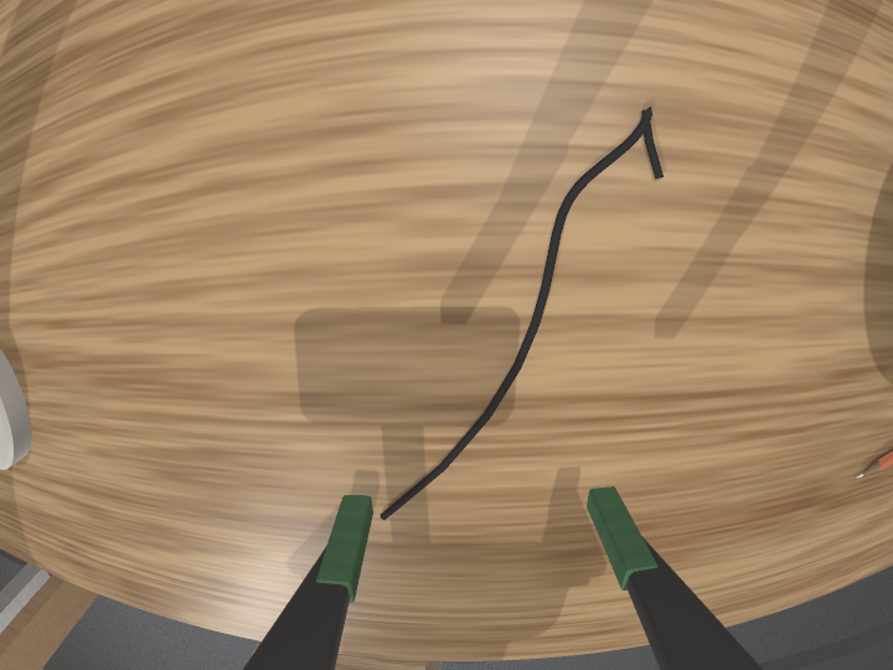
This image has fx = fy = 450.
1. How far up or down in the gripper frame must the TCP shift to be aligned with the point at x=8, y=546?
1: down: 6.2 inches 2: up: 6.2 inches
1: down: 6.2 inches
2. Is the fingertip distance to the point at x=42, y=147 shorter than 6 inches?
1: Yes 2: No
2: No
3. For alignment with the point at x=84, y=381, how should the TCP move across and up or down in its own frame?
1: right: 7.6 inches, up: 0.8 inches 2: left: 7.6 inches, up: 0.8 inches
2: left: 7.6 inches, up: 0.8 inches
